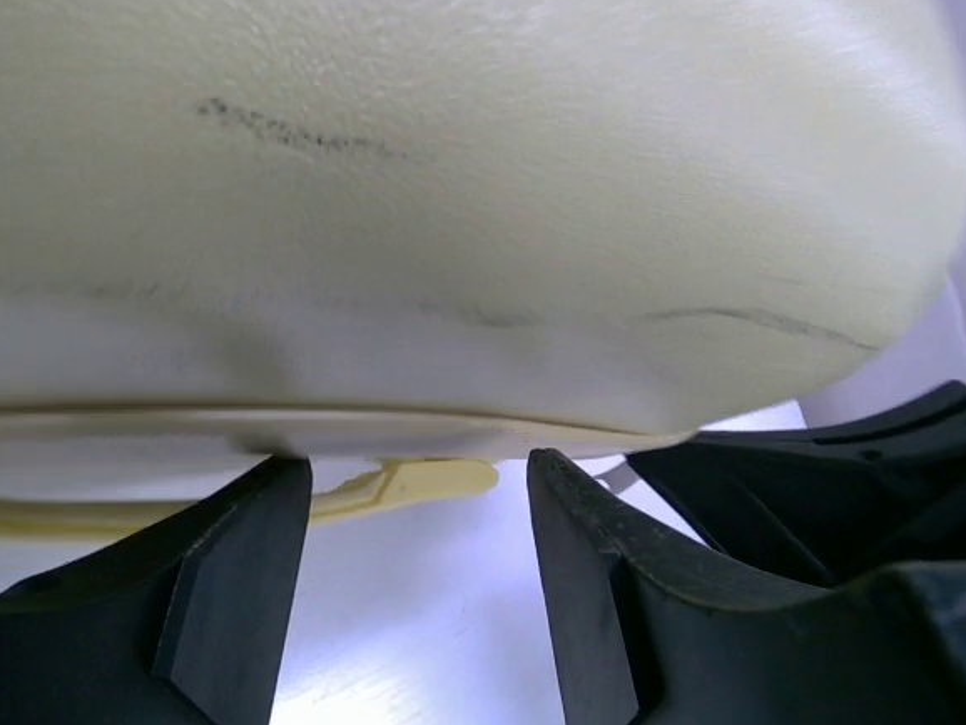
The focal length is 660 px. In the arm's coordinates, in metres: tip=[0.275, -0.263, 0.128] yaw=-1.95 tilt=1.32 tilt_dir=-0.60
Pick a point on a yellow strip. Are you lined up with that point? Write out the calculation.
Yellow strip: pixel (405, 480)
Going straight down, the gripper lands at: (414, 460)
Error right in the picture ≈ 0.027 m
Error up in the picture ≈ 0.007 m (measured parallel to the ground, though from here the point appears below the landing spot)
Picture right, in the arm's axes = (cos(yaw), sin(yaw)) = (cos(-1.95), sin(-1.95)) = (-0.370, -0.929)
Picture up, in the arm's axes = (-sin(yaw), cos(yaw)) = (0.929, -0.370)
Move = error right * picture right + error up * picture up = 0.027 * (-0.370, -0.929) + 0.007 * (0.929, -0.370) = (-0.003, -0.028) m
Target = tip + move = (0.275, -0.263) + (-0.003, -0.028) = (0.272, -0.291) m
Distance to move = sqrt((-0.003)^2 + (-0.028)^2) = 0.028 m
Lined up (within 0.02 m)? 0.028 >= 0.02, so no
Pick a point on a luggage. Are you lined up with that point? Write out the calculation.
Luggage: pixel (405, 196)
Going straight down, the gripper lands at: (414, 460)
Error right in the picture ≈ -0.050 m
Error up in the picture ≈ 0.013 m
Picture right, in the arm's axes = (cos(yaw), sin(yaw)) = (cos(-1.95), sin(-1.95)) = (-0.370, -0.929)
Picture up, in the arm's axes = (-sin(yaw), cos(yaw)) = (0.929, -0.370)
Move = error right * picture right + error up * picture up = -0.050 * (-0.370, -0.929) + 0.013 * (0.929, -0.370) = (0.031, 0.042) m
Target = tip + move = (0.275, -0.263) + (0.031, 0.042) = (0.306, -0.221) m
Distance to move = sqrt(0.031^2 + 0.042^2) = 0.052 m
Lined up (within 0.02 m)? 0.052 >= 0.02, so no
